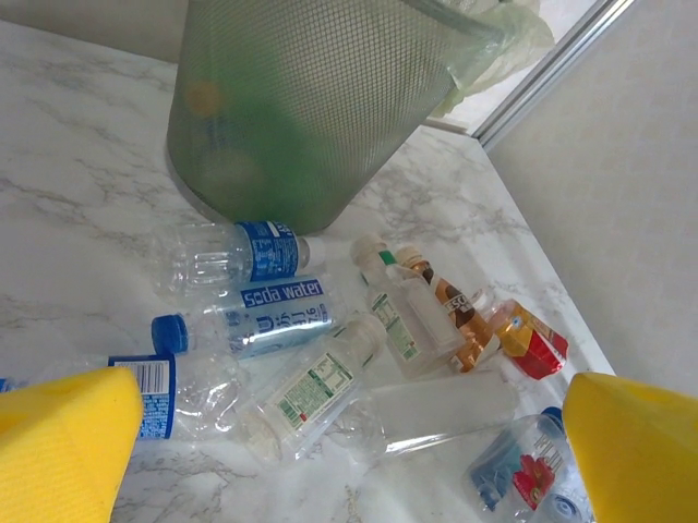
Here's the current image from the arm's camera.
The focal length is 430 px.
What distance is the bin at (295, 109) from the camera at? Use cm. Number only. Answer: 31.6
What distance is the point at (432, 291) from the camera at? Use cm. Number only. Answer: 47.0
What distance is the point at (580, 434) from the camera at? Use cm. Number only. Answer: 8.9
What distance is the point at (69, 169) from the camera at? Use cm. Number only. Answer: 38.9
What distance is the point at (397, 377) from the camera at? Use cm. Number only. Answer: 44.3
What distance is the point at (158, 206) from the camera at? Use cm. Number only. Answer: 41.6
